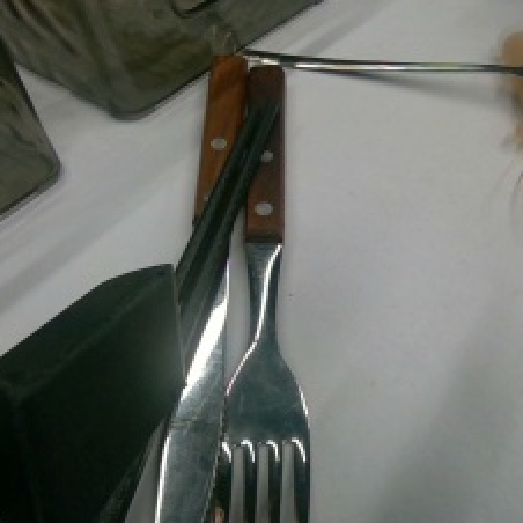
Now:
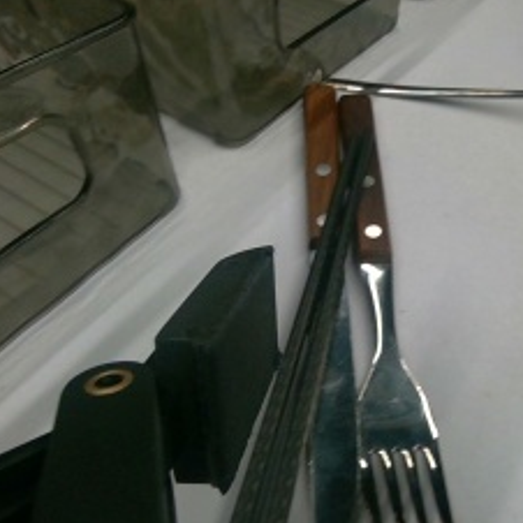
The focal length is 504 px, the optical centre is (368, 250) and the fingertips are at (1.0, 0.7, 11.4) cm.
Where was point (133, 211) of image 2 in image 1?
[2, 186]
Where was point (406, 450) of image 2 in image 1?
[273, 443]
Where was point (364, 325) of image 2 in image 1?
[243, 308]
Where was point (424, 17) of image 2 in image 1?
out of view
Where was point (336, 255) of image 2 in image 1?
[218, 234]
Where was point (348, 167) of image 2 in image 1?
[242, 141]
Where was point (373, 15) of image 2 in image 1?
out of view
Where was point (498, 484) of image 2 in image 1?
[371, 481]
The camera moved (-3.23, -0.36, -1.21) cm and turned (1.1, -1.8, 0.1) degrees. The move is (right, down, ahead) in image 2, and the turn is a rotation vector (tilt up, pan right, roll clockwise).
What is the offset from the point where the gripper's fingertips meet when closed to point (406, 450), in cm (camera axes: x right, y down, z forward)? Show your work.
Same point in image 1: (273, 443)
Lens distortion: small
Without the rotation = (273, 443) rotated by (-1.1, 1.8, -0.1) degrees = (289, 453)
Shift in x = 289 - 406 = -117 px
Pixels from centre = 289 - 368 = -79 px
Depth = (focal length · move right - pixels from centre · move ahead) / shift = (504 · (-3.23) - (-79) · (-1.21)) / (-117) = (-1627.92 - 95.59) / (-117) = -1723.51 / (-117) = 14.7 cm
Right of the camera = (x - centre x) · depth / focal length = (406 - 368) · 14.7 / 504 = 1.1 cm
Down from the camera = (y - centre y) · depth / focal length = (450 - 250) · 14.7 / 504 = 5.8 cm
Offset = (right, down, depth) - fingertips = (1.1, 5.8, 14.7) - (1.0, 0.7, 11.4) = (0.1, 5.1, 3.3) cm
Between the fingers? no
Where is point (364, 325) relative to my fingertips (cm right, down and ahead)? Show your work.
Same point in image 1: (243, 308)
Lens distortion: small
Without the rotation = (243, 308) rotated by (-1.1, 1.8, -0.1) degrees = (260, 318)
Shift in x = 260 - 364 = -104 px
Pixels from centre = 260 - 368 = -108 px
Depth = (focal length · move right - pixels from centre · move ahead) / shift = (504 · (-3.23) - (-108) · (-1.21)) / (-104) = (-1627.92 - 130.68) / (-104) = -1758.6 / (-104) = 16.9 cm
Right of the camera = (x - centre x) · depth / focal length = (364 - 368) · 16.9 / 504 = -0.1 cm
Down from the camera = (y - centre y) · depth / focal length = (325 - 250) · 16.9 / 504 = 2.5 cm
Offset = (right, down, depth) - fingertips = (-0.1, 2.5, 16.9) - (1.0, 0.7, 11.4) = (-1.1, 1.8, 5.5) cm
Between the fingers? no
